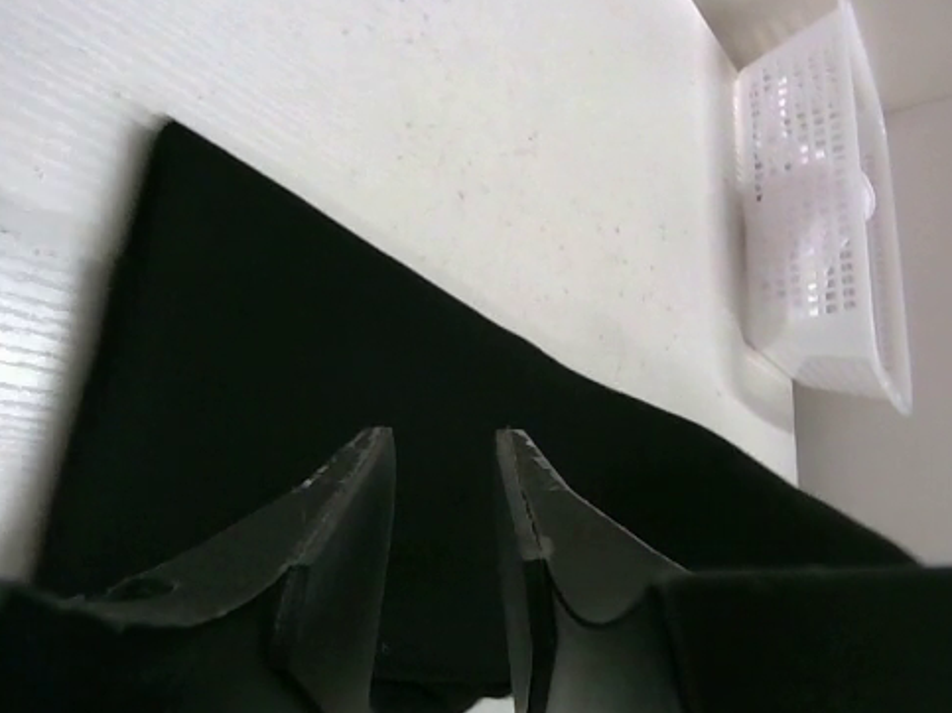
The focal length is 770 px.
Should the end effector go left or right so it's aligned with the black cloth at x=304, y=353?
Hmm, left.
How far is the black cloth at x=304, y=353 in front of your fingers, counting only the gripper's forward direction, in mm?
Approx. 82 mm.
